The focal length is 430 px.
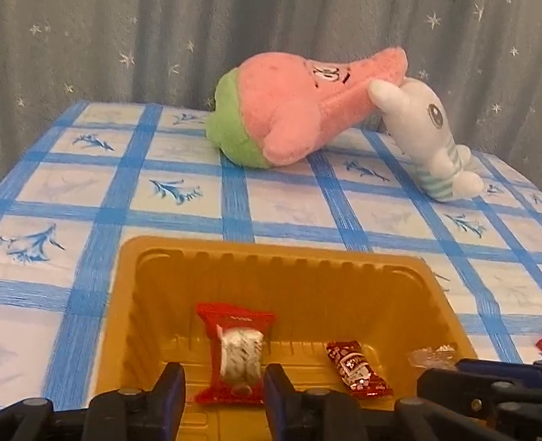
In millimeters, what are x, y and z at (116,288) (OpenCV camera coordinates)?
(-85, 37, 226)

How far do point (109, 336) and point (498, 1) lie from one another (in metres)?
0.862

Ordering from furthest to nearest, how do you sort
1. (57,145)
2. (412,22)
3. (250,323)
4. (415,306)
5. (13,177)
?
(412,22), (57,145), (13,177), (415,306), (250,323)

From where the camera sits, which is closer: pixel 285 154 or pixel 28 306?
pixel 28 306

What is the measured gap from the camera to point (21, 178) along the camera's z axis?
1.358ft

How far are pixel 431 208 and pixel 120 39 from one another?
0.526 m

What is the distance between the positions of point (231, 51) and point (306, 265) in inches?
20.94

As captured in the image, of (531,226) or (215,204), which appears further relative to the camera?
(531,226)

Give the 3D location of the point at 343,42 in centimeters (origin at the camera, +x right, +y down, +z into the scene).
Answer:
(11.7, -28.1, 63.4)

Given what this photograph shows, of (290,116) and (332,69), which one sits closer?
(290,116)

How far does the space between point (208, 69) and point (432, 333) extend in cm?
57.9

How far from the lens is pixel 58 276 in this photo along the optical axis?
305mm

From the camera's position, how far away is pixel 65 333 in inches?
10.38

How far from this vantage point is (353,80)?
484 millimetres

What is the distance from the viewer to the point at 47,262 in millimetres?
314

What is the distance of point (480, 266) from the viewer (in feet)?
1.424

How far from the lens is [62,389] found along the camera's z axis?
228 millimetres

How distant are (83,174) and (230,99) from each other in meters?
0.184

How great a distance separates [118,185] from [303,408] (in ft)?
1.259

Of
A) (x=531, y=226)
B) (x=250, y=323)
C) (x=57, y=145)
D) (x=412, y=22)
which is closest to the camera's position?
(x=250, y=323)

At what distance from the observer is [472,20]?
622 millimetres

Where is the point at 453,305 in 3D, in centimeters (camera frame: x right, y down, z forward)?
(17.1, 7.4, 37.1)

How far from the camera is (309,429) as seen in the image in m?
0.093
